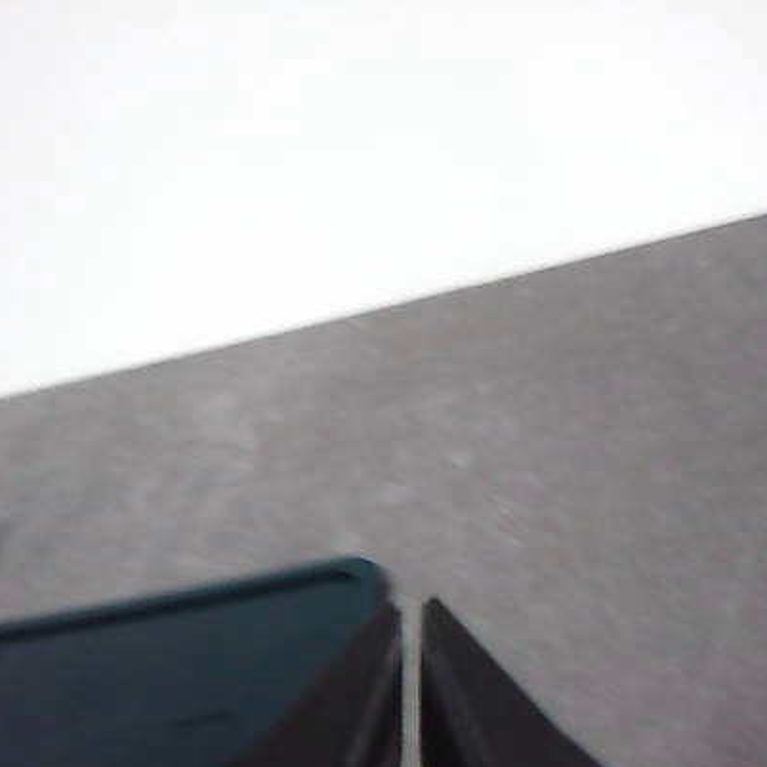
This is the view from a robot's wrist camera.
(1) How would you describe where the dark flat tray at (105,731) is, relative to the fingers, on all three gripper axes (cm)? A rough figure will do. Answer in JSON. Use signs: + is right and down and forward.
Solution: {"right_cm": -13, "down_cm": 19, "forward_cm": 20}
